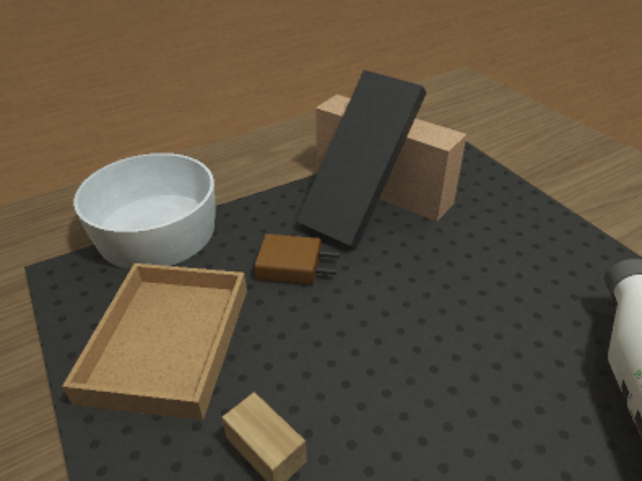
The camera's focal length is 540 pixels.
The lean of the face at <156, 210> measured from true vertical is 90 degrees.
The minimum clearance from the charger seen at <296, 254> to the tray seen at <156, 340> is 0.5 inches.
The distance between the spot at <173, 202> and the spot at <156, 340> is 6.3 inches.
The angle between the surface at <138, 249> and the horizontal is 83 degrees.
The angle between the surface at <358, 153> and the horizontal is 45 degrees.
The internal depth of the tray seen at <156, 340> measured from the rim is 0.6 inches.
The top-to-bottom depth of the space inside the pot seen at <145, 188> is 1.6 inches.
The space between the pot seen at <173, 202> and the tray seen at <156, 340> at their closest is 0.4 inches.
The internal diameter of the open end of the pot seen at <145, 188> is 4.1 inches.
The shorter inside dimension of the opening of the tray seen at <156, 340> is 3.0 inches.
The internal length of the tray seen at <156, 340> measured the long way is 4.0 inches.
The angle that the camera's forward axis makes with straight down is 50 degrees.
